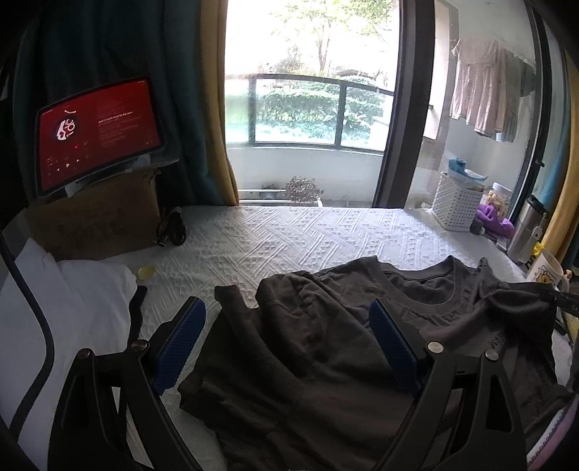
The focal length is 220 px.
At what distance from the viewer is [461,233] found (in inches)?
16.90

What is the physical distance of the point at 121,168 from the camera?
260 millimetres

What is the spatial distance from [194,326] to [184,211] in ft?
1.260

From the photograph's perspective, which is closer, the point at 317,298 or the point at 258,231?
the point at 317,298

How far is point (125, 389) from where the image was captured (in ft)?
0.137

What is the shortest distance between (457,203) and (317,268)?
37.0 cm

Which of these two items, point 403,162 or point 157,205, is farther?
point 403,162

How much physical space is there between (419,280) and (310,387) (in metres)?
0.239

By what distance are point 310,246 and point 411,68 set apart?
474 mm

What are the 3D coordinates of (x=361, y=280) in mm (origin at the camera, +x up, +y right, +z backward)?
(-59, 107, -307)

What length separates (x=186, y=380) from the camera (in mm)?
167

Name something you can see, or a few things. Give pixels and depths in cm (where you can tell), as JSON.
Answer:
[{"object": "dark grey T-shirt", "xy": [326, 344], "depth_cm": 21.9}, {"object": "white folded cloth", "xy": [54, 308]}, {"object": "white quilted bedspread", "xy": [290, 236], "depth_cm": 39.1}, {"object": "red-screened tablet", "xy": [98, 130]}, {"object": "black cable", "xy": [174, 232]}, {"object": "cardboard box", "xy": [98, 225], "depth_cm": 25.6}]

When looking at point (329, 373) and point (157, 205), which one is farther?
point (157, 205)

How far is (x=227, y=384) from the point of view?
0.579 ft

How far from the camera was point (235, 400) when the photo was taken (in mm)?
162

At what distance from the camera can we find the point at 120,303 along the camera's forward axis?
20.3 cm

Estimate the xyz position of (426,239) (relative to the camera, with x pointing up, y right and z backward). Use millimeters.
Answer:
(0, 291, -405)

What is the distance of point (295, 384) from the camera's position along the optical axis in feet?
0.590
